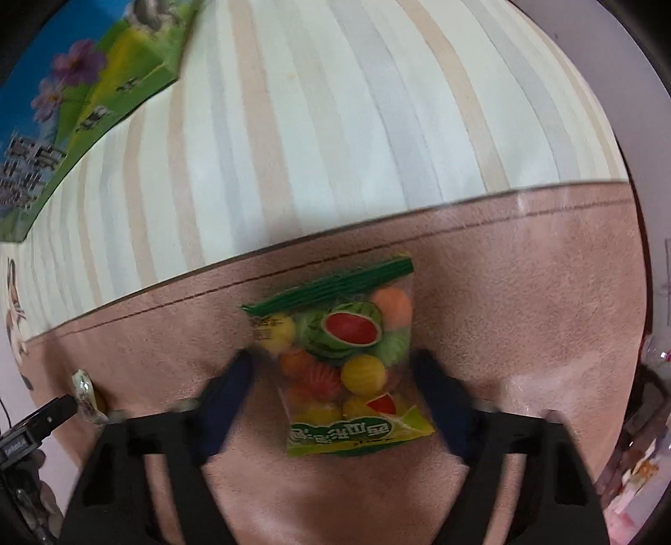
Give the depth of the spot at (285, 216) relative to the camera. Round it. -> 0.10 metres
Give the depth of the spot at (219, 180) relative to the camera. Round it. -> 0.10 metres
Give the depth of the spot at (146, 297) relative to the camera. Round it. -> 0.12 metres
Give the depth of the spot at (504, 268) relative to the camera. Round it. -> 0.10 metres
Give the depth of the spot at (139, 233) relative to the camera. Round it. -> 0.11 metres
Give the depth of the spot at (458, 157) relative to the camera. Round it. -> 0.09 metres
